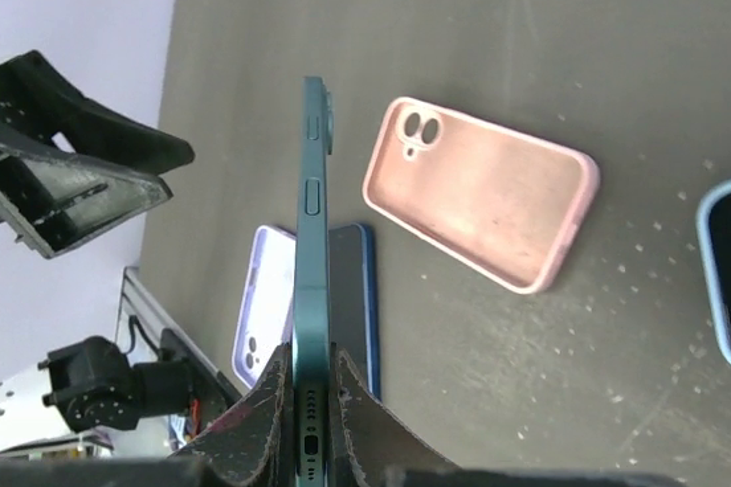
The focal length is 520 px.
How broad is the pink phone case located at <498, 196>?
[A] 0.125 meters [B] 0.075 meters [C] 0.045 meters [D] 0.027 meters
B
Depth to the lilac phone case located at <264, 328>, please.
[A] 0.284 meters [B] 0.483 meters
B
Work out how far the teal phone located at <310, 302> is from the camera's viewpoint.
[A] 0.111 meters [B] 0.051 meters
A
